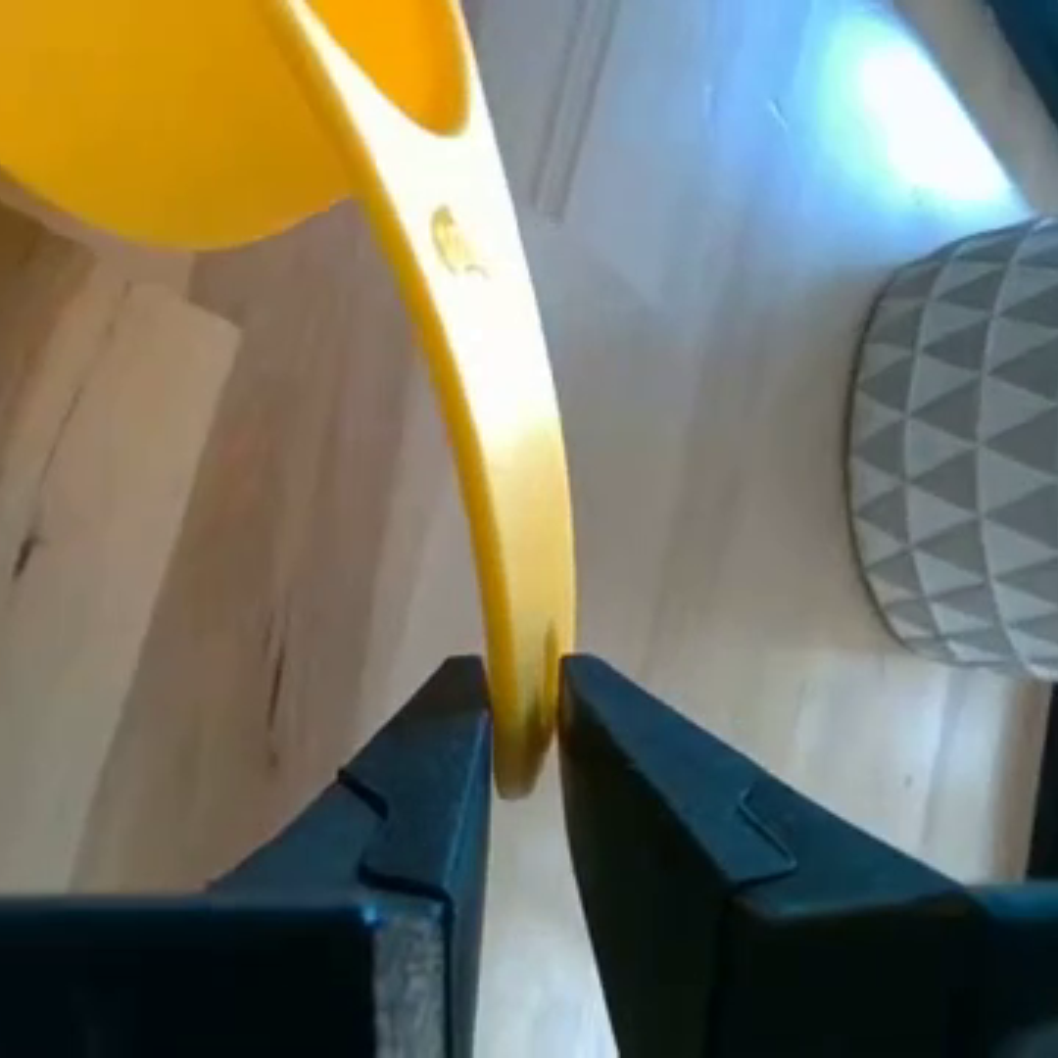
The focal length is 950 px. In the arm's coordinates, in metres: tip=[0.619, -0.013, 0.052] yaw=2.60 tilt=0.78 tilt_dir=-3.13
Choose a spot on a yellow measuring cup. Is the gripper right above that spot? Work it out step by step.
Yellow measuring cup: at (192, 116)
Where the gripper would land: (298, 654)
Gap right in the image ~ -0.034 m
Gap up in the image ~ 0.062 m
Image right, in the arm's axes = (cos(yaw), sin(yaw)) = (cos(2.60), sin(2.60)) = (-0.857, 0.516)
Image up, in the arm's axes = (-sin(yaw), cos(yaw)) = (-0.516, -0.857)
Move = gap right * image right + gap up * image up = -0.034 * (-0.857, 0.516) + 0.062 * (-0.516, -0.857) = (-0.003, -0.071) m
New position = tip + move = (0.619, -0.013) + (-0.003, -0.071) = (0.616, -0.084) m
Distance to move = sqrt((-0.003)**2 + (-0.071)**2) = 0.071 m
Lined up (within 0.02 m)? 0.071 >= 0.02, so no
